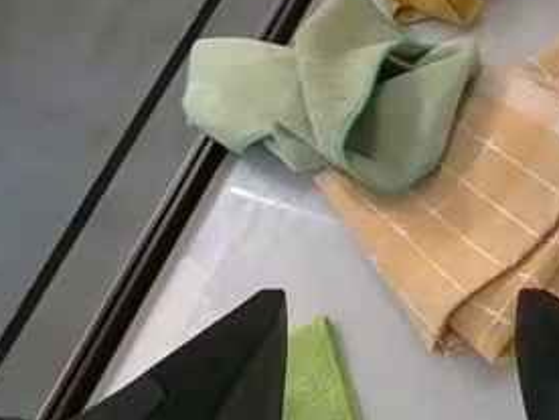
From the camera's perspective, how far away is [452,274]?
0.415 metres

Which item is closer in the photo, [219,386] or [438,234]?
[219,386]

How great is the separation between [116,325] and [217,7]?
6.275 feet

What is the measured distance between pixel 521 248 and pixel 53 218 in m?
2.040

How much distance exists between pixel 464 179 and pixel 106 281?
1653 millimetres

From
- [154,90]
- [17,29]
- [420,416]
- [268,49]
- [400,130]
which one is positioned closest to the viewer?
[420,416]

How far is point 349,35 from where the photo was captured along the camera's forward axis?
53.1 cm

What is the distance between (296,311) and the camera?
500 mm

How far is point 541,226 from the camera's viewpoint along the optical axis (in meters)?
0.407

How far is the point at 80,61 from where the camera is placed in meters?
2.620

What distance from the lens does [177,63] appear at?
90.00 inches

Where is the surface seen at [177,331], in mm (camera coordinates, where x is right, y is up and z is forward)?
(-82, -100, 552)

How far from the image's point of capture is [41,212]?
2297mm

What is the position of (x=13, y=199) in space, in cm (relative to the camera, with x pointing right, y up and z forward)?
(-92.8, 3.6, 241.7)

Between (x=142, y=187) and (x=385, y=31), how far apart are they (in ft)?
5.297

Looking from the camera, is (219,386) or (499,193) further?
(499,193)

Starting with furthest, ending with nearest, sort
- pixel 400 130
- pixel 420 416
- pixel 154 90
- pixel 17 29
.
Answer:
1. pixel 17 29
2. pixel 154 90
3. pixel 400 130
4. pixel 420 416

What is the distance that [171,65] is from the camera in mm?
2294

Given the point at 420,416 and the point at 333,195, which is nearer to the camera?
the point at 420,416

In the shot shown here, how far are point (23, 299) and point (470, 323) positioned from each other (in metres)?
1.969

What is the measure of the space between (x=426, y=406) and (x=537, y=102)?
217 millimetres

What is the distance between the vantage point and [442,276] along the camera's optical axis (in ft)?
1.366

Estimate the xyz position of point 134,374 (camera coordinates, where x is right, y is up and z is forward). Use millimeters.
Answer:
(-117, -135, 556)
